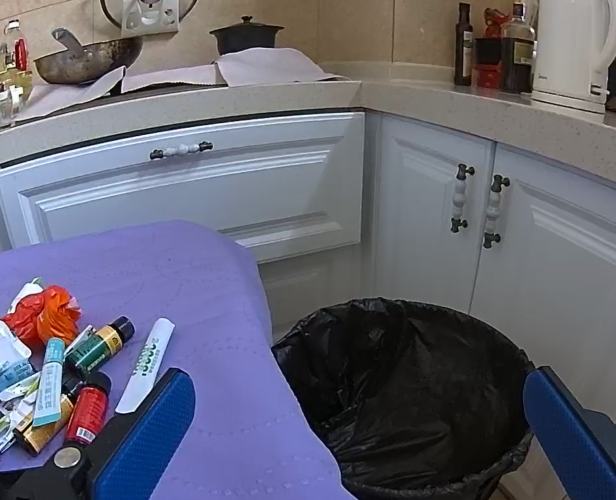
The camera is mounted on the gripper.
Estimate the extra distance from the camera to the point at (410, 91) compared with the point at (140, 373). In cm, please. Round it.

40 centimeters.

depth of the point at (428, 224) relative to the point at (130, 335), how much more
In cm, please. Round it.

Approximately 42 centimeters.

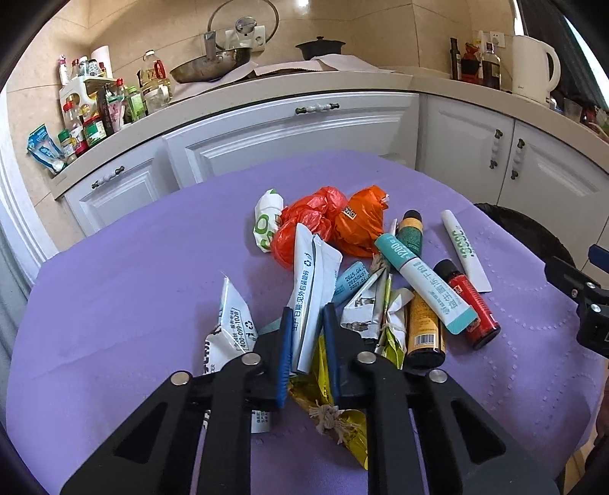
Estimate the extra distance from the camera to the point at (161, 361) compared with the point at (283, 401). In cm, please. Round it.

7 centimeters.

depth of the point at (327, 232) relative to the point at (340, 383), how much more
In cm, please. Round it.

Approximately 11 centimeters.

